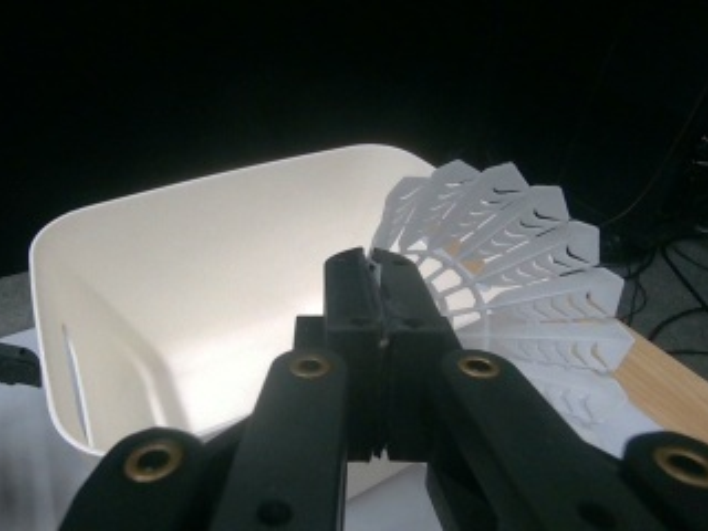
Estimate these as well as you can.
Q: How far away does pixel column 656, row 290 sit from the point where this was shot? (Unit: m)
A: 1.484 m
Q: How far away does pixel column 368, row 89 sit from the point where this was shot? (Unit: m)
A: 1.296 m
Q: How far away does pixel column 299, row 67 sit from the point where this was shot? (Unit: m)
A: 1.161 m
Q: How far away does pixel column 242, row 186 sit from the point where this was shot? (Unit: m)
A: 0.330 m
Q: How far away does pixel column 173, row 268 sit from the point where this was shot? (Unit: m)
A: 0.335 m
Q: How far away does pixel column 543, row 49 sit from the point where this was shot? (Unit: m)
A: 1.291 m
